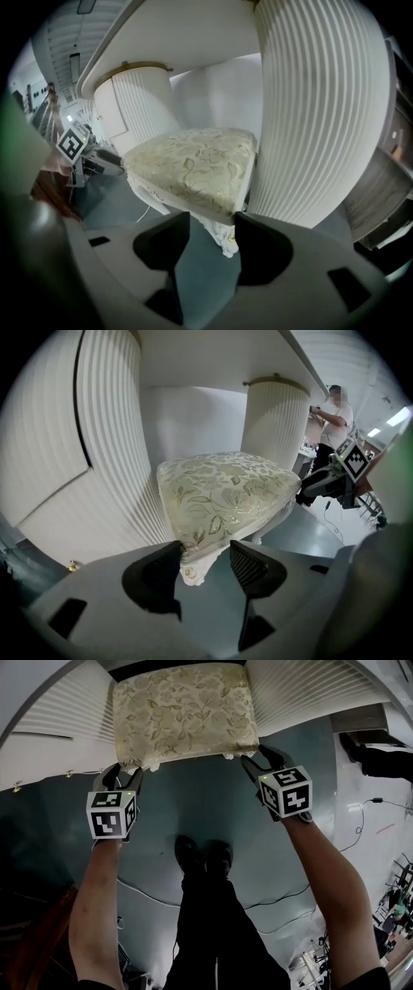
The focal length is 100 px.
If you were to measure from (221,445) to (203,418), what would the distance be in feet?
0.684

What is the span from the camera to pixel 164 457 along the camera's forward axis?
45.9cm

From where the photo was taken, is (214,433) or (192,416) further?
(214,433)

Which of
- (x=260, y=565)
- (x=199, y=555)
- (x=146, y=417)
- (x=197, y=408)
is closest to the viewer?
(x=260, y=565)

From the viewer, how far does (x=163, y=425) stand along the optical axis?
1.213 ft

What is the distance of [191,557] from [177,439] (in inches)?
20.15

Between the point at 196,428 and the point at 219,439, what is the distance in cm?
17.2

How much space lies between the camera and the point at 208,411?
1.362ft

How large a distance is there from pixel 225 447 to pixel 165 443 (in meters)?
0.384

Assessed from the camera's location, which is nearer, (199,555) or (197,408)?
(199,555)

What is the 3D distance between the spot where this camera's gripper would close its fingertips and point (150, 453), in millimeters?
480

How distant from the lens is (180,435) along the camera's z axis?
17.25 inches

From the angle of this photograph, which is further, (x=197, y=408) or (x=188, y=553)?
(x=197, y=408)

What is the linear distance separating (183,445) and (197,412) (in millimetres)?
186

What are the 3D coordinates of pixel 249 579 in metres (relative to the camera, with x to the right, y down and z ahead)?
(0.035, 0.070, 0.060)

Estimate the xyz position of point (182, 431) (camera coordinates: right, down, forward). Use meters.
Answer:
(-0.122, -0.314, 0.428)

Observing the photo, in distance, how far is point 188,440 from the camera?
473 mm

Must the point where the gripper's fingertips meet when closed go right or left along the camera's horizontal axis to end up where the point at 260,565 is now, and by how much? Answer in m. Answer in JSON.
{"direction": "right", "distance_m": 0.030}

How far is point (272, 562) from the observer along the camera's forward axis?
5.3 cm

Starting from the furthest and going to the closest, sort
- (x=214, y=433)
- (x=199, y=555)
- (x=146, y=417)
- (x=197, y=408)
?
(x=214, y=433)
(x=197, y=408)
(x=146, y=417)
(x=199, y=555)

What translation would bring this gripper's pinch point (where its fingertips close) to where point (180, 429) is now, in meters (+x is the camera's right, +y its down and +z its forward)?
(-0.136, -0.370, 0.311)

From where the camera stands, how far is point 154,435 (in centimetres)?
37.5

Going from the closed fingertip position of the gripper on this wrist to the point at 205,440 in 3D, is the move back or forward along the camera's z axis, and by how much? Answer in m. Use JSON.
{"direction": "forward", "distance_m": 0.410}

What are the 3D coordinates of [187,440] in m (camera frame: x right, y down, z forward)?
(-0.106, -0.282, 0.471)

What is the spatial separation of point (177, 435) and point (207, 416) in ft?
0.613

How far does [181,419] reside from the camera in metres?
0.390

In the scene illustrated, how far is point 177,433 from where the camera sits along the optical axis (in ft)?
1.385
